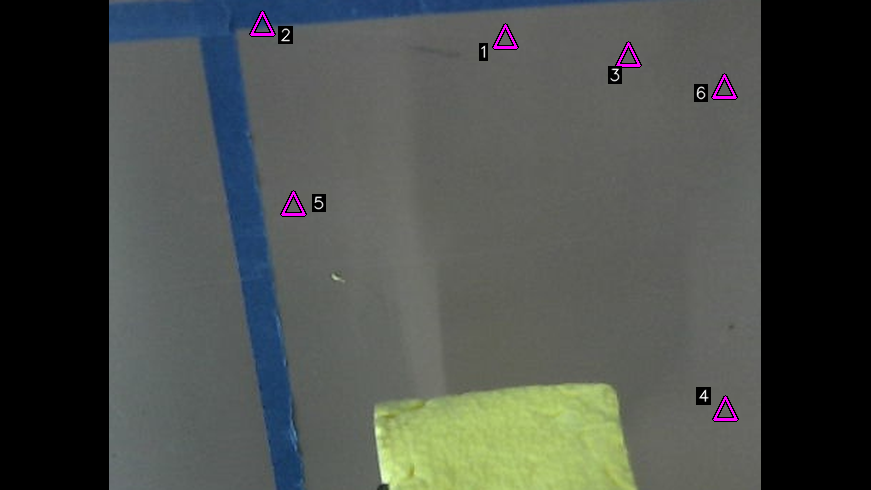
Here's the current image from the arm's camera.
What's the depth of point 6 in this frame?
Roughly 19.9 centimeters.

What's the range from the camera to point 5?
Roughly 20.0 centimeters.

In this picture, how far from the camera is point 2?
Roughly 18.8 centimeters.

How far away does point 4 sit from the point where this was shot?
Roughly 22.7 centimeters.

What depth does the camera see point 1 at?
Roughly 19.2 centimeters.

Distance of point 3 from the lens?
Roughly 19.5 centimeters.

